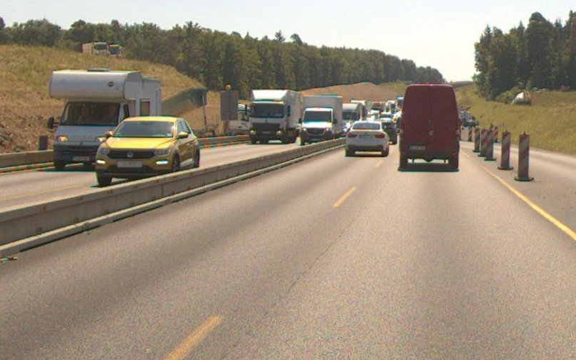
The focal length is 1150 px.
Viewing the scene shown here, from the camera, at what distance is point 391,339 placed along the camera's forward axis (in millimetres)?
8184

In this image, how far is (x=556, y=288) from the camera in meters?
10.7

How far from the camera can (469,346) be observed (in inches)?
313

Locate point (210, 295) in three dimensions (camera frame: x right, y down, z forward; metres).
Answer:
(-0.67, 0.97, 10.42)

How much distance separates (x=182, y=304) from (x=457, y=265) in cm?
364

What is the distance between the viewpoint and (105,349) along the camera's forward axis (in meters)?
8.04

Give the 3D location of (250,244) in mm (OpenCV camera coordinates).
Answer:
(-461, 768, 14711)

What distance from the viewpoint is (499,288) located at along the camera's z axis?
10.7m

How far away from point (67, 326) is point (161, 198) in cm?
1198

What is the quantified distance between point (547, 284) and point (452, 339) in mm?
3018

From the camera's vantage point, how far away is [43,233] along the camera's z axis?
1446cm

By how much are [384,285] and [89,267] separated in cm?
337

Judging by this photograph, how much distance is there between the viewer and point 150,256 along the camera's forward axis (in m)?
13.4

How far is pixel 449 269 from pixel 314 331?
3675 mm

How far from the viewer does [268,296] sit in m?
10.4

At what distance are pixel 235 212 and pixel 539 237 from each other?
250 inches

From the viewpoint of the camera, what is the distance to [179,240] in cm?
1530

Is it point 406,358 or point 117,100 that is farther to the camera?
point 117,100

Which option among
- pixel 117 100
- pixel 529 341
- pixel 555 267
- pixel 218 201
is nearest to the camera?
pixel 529 341

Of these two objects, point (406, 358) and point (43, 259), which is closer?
point (406, 358)

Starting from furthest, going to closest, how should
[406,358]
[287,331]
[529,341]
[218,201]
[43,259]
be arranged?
[218,201] > [43,259] > [287,331] > [529,341] > [406,358]

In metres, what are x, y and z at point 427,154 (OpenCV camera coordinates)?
(4.35, -0.76, 35.86)

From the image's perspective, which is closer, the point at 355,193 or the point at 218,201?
the point at 218,201
